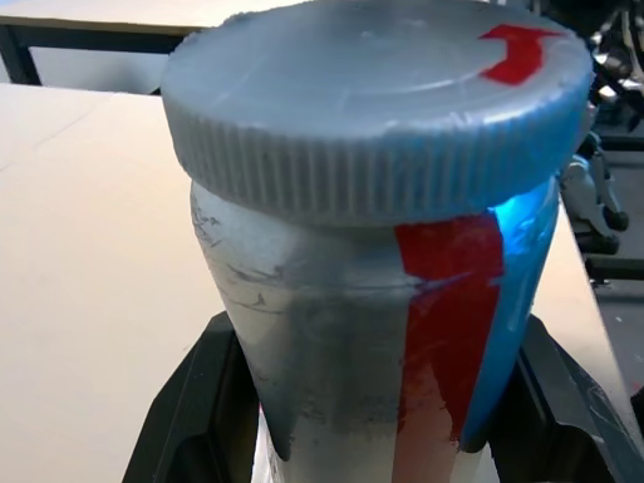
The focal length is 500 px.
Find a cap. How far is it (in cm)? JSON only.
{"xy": [374, 109], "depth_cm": 5.3}
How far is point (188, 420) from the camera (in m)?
0.079
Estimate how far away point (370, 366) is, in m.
0.071
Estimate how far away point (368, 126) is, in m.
0.052
